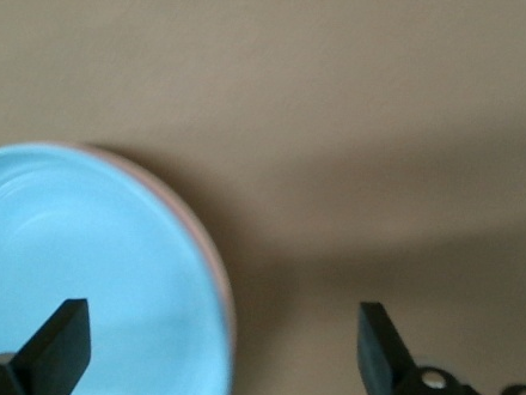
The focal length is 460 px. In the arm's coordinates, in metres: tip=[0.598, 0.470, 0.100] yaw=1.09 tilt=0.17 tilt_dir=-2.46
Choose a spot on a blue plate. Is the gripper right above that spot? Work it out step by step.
Blue plate: pixel (53, 263)
Spot straight below the gripper: (265, 242)
Offset right in the picture ≈ -0.124 m
Offset up in the picture ≈ -0.013 m
Picture right, in the arm's axes = (cos(yaw), sin(yaw)) = (cos(1.09), sin(1.09)) = (0.462, 0.887)
Picture up, in the arm's axes = (-sin(yaw), cos(yaw)) = (-0.887, 0.462)
Move = offset right · picture right + offset up · picture up = -0.124 · (0.462, 0.887) + (-0.013) · (-0.887, 0.462) = (-0.046, -0.116) m
Target = tip + move = (0.598, 0.470) + (-0.046, -0.116) = (0.552, 0.354) m
Distance to move = √((-0.046)² + (-0.116)²) = 0.125 m
Lined up (within 0.02 m)? 0.125 ≥ 0.02, so no
